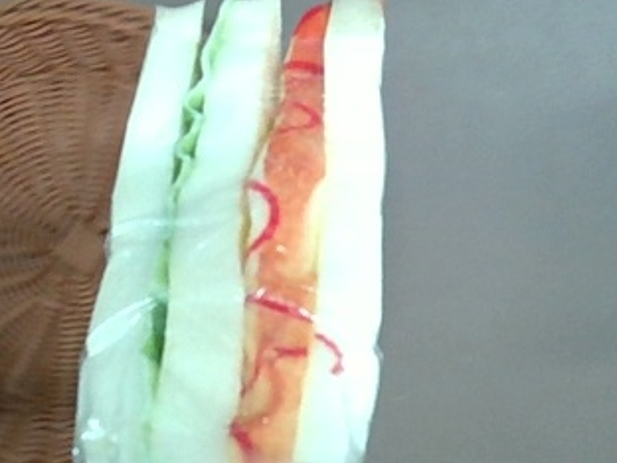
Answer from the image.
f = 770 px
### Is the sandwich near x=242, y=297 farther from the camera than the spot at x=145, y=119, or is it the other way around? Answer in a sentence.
The spot at x=145, y=119 is farther.

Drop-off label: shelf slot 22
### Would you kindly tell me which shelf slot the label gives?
The label gives shelf slot 22.

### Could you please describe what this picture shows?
A sandwich on white bread, wrapped in clear plastic and showing green, orange and red fillings, is seen against a grey surface with a brown woven item on the left.

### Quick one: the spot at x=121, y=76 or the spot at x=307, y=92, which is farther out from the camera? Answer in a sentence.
The spot at x=121, y=76 is more distant.

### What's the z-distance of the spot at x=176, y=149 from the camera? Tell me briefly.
Maybe 5.1 in.

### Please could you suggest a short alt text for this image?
Plastic-wrapped sandwich beside brown wickerwork

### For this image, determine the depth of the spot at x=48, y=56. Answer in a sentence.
The spot at x=48, y=56 sits about 17.2 in away.

